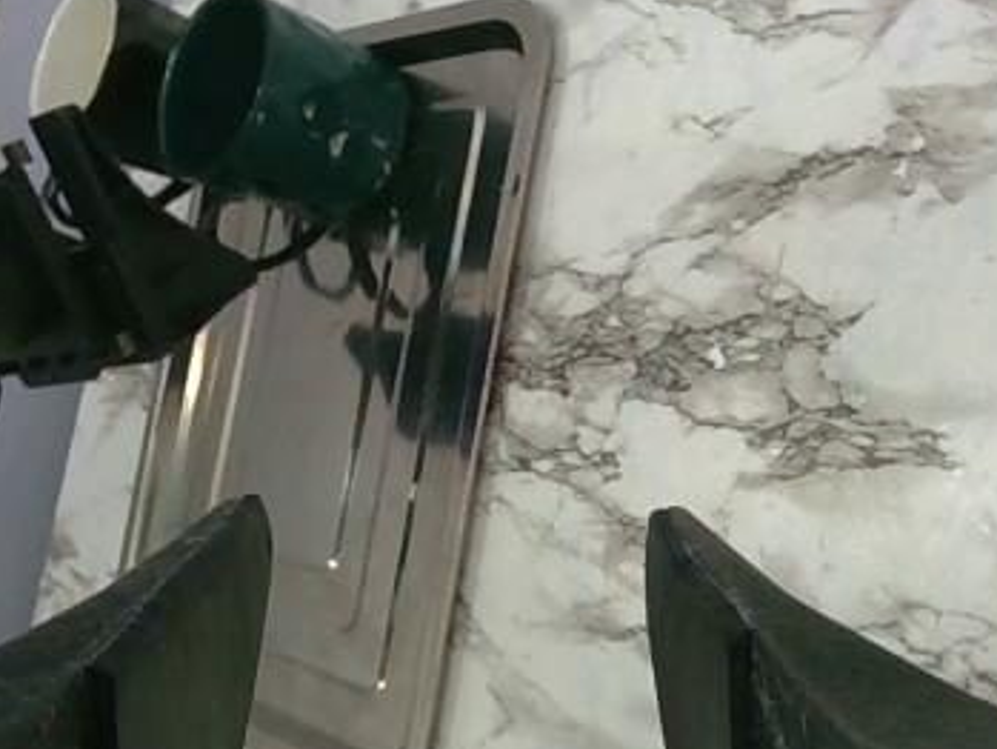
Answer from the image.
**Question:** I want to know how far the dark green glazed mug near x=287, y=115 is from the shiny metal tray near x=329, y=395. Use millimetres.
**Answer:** about 133 millimetres

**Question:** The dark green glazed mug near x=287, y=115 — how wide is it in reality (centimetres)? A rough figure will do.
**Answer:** about 8 centimetres

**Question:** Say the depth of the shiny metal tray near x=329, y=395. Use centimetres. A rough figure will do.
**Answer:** about 54 centimetres

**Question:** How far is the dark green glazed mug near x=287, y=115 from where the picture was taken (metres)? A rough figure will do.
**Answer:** about 0.48 metres

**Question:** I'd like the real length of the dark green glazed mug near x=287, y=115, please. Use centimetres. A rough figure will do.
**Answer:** about 11 centimetres

